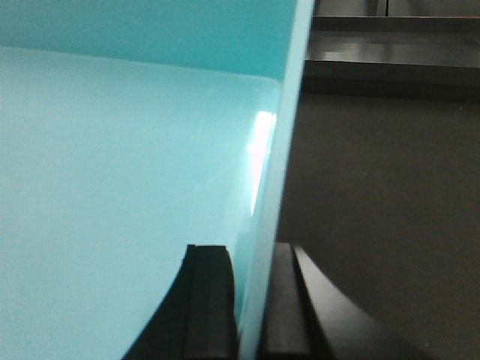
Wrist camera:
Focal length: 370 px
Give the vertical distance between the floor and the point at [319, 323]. about 39.2 cm
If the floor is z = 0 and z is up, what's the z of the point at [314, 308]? about 38.9 cm
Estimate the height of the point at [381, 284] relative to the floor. about 0.0 cm
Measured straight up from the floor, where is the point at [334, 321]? about 39.2 cm
